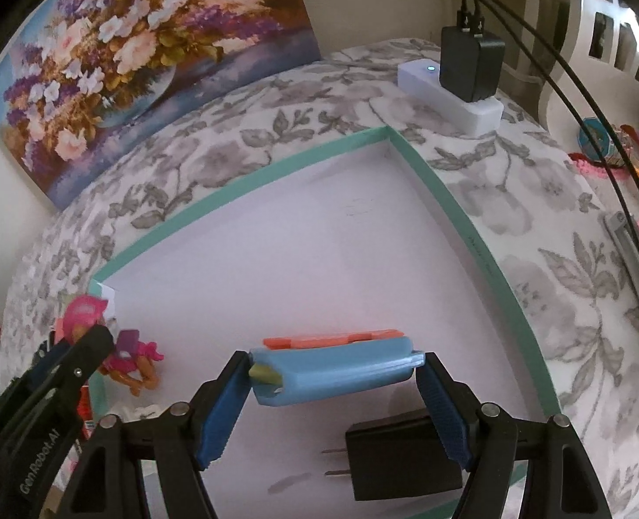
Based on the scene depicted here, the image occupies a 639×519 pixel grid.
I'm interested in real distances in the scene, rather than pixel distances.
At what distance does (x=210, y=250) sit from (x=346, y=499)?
0.189m

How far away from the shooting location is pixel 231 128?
10.65 inches

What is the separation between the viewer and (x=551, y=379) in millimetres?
82

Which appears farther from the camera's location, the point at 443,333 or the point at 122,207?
the point at 122,207

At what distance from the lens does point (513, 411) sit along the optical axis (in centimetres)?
10.2

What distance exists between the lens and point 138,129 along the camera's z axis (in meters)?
0.326

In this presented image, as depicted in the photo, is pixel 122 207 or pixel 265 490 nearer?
pixel 265 490

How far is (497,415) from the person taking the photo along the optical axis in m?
0.058

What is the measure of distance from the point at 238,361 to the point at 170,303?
0.389 feet

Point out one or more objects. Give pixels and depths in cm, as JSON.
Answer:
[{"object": "doll", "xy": [130, 359], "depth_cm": 13.4}, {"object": "white power strip", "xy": [452, 110], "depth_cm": 19.4}, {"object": "black plug adapter", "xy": [402, 456], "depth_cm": 9.0}, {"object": "tray", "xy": [459, 210], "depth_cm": 13.4}]

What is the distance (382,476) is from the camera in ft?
0.287

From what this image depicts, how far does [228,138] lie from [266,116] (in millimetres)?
47

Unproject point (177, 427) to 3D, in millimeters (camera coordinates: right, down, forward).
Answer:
(-42, 47, 59)

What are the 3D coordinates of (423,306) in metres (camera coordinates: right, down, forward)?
(0.058, 0.026, 0.142)

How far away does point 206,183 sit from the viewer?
23.5cm

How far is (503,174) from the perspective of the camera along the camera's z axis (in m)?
0.171

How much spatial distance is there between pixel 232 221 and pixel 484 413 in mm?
196

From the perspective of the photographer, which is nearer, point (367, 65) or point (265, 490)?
point (265, 490)
